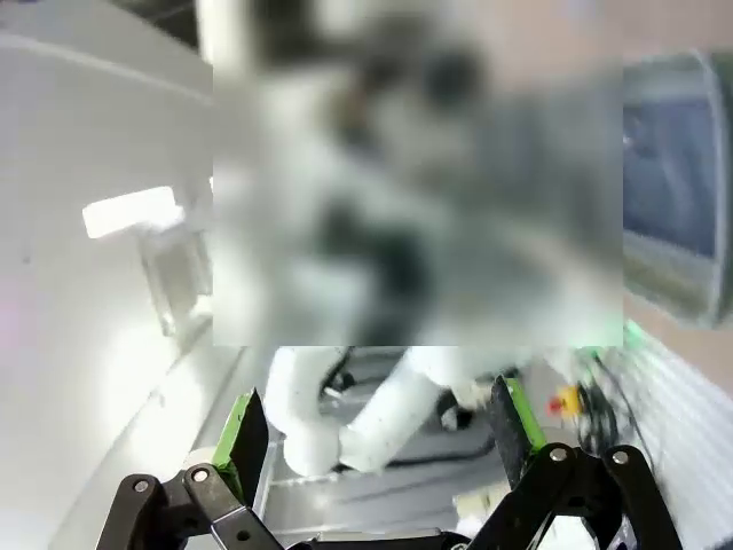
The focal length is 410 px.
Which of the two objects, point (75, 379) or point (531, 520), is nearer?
point (531, 520)

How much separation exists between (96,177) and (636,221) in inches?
104.44

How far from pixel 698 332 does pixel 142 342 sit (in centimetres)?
272.2

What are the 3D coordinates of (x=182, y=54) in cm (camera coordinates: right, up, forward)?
(-185.5, 232.6, 354.4)

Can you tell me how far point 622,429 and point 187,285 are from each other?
126.03 inches

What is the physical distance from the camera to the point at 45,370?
1.490 meters

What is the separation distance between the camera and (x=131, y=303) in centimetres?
234.3

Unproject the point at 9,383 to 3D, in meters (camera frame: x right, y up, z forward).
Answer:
(-1.479, -0.415, 1.252)

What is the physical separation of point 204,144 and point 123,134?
1.618 metres

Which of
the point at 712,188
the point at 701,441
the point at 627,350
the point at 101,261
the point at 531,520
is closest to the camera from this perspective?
the point at 531,520

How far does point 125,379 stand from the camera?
6.925 ft

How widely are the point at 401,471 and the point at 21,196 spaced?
368.5cm

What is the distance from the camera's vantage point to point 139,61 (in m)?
2.655

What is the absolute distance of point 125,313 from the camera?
2256 mm

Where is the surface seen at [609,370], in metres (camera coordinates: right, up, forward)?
(0.498, -0.177, 0.742)

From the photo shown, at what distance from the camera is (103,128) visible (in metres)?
2.202

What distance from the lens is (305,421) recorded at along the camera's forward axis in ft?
2.678

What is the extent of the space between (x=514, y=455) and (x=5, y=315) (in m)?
1.979

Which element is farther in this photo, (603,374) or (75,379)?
(75,379)

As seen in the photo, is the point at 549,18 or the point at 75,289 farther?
the point at 75,289

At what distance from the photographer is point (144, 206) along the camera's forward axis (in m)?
2.683

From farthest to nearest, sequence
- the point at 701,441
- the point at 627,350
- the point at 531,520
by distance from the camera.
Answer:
the point at 627,350
the point at 701,441
the point at 531,520

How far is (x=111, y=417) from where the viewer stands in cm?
189.7
